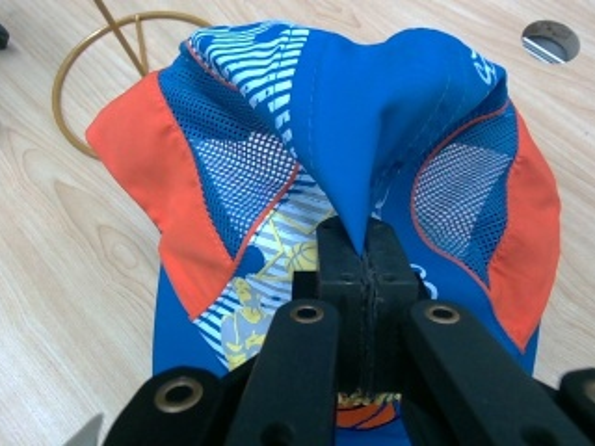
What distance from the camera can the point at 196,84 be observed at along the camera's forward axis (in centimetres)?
13.6

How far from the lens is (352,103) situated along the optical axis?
0.11 metres

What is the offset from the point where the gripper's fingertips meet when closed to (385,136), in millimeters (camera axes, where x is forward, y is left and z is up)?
(1, -10, 31)

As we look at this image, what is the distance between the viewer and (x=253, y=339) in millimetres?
133

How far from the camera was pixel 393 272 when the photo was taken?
83mm

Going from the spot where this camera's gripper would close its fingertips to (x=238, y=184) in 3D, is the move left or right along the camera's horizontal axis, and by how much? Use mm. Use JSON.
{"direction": "left", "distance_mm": 34}

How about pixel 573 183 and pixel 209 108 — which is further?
pixel 573 183

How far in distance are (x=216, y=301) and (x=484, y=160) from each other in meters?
0.10

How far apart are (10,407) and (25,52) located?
0.988 feet

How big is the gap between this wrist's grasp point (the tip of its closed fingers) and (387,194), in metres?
0.03

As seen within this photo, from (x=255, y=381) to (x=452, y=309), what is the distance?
0.125 ft

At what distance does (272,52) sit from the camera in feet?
0.40

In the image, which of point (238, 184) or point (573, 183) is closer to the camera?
point (238, 184)

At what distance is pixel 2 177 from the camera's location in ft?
1.08

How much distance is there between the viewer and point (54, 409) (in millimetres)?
262

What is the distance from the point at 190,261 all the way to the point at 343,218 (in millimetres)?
70

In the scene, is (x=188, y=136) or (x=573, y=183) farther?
(x=573, y=183)

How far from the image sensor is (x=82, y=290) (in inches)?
11.39

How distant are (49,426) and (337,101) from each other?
0.900ft

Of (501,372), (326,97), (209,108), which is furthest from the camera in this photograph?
(209,108)

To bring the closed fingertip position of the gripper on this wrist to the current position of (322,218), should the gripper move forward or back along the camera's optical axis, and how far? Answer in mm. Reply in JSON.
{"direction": "forward", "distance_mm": 21}

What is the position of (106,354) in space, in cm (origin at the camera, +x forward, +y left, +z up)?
(27.2, 12.5, -8.7)

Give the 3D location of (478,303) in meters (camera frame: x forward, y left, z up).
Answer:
(0.129, -0.059, -0.026)

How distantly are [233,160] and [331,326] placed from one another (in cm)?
8.4

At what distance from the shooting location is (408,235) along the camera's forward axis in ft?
0.44

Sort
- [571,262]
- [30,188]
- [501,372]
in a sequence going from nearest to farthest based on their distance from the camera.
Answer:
[501,372] → [571,262] → [30,188]

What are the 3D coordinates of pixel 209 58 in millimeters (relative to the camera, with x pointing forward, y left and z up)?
(125, 27, 51)
